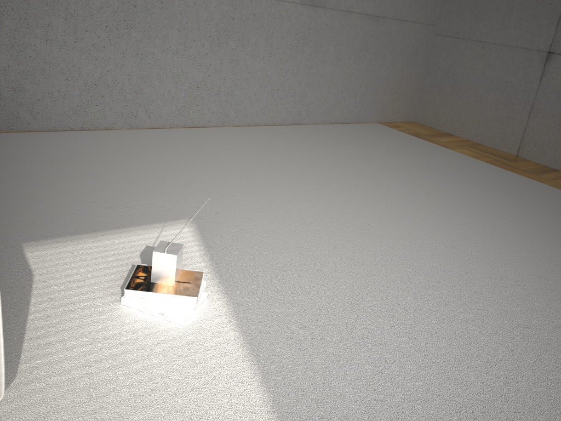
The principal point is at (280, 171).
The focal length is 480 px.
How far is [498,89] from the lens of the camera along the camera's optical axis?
208 inches

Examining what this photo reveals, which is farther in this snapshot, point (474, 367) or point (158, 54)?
point (158, 54)

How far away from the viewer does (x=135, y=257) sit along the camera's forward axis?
6.99ft

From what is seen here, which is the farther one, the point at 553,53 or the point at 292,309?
the point at 553,53

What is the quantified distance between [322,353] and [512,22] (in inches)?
183

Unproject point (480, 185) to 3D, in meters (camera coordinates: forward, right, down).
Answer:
(3.94, 1.62, 0.11)

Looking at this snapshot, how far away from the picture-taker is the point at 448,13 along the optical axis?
5698mm

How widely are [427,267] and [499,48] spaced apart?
370cm

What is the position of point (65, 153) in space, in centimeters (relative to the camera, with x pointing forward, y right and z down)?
(326, -145, -12)

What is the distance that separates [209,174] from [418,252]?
1.46 metres

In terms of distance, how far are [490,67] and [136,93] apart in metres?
3.78

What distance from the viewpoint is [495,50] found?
17.3 ft

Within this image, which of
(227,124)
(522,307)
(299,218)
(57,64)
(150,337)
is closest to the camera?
(150,337)

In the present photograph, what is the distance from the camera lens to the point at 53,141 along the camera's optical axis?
11.3ft

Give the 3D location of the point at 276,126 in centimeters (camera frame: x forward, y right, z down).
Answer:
(487, -4, -46)

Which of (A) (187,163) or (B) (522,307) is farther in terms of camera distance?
(A) (187,163)

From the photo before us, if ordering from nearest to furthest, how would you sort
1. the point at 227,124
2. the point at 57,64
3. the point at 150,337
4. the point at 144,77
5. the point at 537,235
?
the point at 150,337 < the point at 537,235 < the point at 57,64 < the point at 144,77 < the point at 227,124

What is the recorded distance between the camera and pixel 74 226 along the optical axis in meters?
2.32

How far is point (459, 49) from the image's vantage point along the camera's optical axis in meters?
5.61

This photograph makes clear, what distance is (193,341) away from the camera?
1.67m

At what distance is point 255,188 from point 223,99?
61.8 inches

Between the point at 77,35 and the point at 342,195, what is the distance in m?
2.25

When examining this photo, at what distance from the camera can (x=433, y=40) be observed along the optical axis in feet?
19.3
